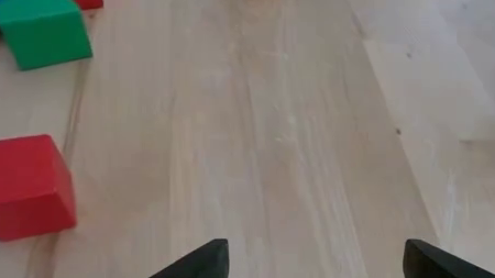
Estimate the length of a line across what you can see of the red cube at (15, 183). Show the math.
Physical size ≈ 4.1 cm
Endpoints: (10, 138), (22, 237)
Size in the image = √((22 − 10)² + (237 − 138)²) = 100 px
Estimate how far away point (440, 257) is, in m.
0.09
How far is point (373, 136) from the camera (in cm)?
22.5
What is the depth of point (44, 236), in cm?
15.3
